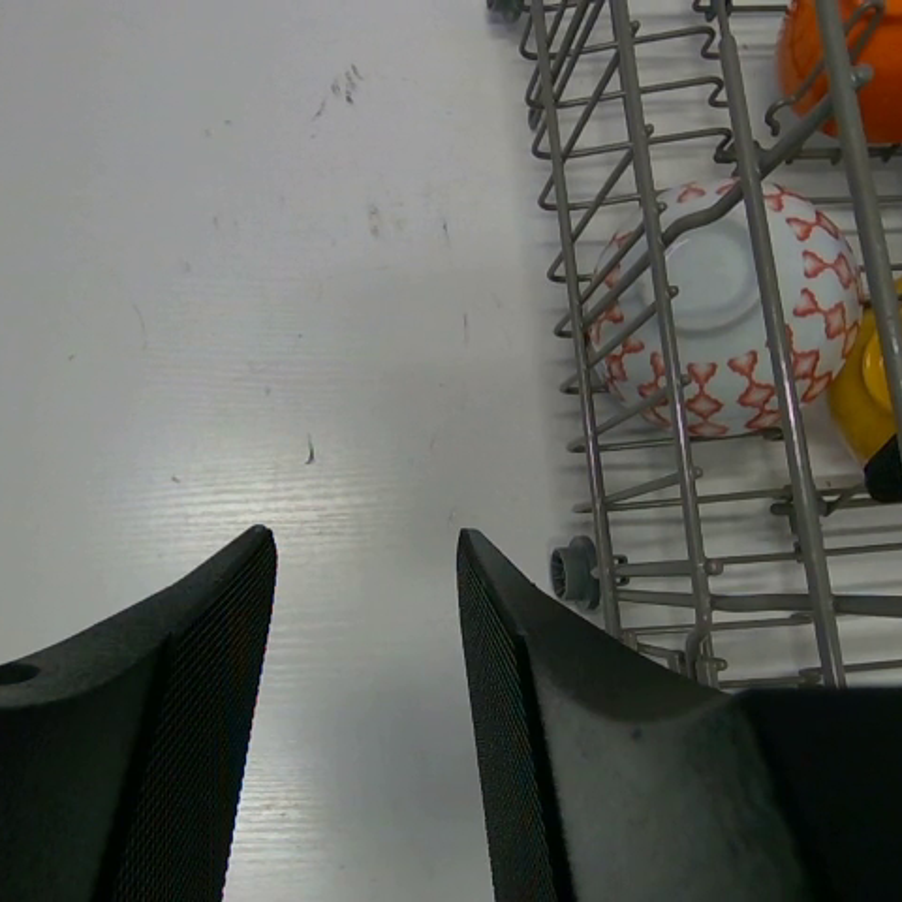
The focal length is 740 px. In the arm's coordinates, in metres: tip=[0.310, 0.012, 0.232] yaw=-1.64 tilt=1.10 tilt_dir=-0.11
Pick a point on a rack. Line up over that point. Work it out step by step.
Rack: at (822, 574)
Spot straight below the gripper: (350, 589)
Error right in the image ~ 0.117 m
Error up in the image ~ -0.004 m
Image right, in the arm's axes = (cos(yaw), sin(yaw)) = (cos(-1.64), sin(-1.64)) = (-0.069, -0.998)
Image up, in the arm's axes = (-sin(yaw), cos(yaw)) = (0.998, -0.069)
Move = error right * image right + error up * image up = 0.117 * (-0.069, -0.998) + (-0.004) * (0.998, -0.069) = (-0.012, -0.116) m
New position = tip + move = (0.310, 0.012) + (-0.012, -0.116) = (0.298, -0.104) m
Distance to move = sqrt((-0.012)**2 + (-0.116)**2) = 0.117 m
Already lined up (within 0.02 m)? 0.117 >= 0.02, so no
